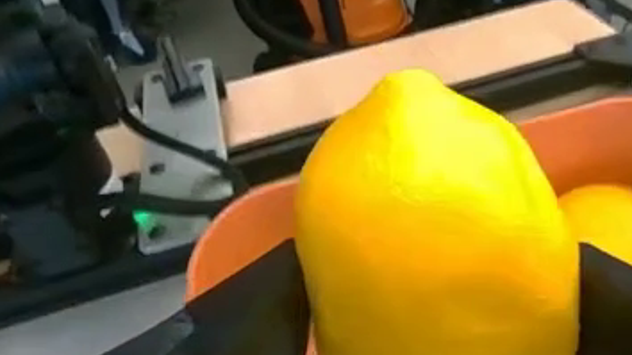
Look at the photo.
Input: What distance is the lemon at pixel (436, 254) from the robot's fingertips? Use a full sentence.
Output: Measured from the fingertips, the lemon at pixel (436, 254) is 0.9 inches away.
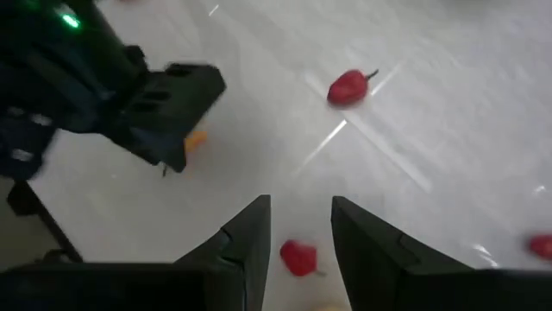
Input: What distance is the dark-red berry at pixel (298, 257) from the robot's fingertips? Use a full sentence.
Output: Measured from the fingertips, the dark-red berry at pixel (298, 257) is 6.4 inches away.
